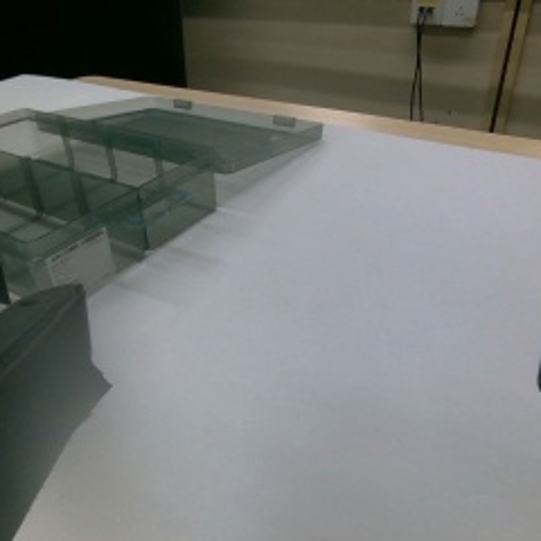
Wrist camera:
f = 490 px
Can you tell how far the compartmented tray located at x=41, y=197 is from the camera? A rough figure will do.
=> 31 cm.
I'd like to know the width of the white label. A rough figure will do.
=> 3 cm.
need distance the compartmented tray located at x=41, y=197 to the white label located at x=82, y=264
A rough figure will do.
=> 10 cm.
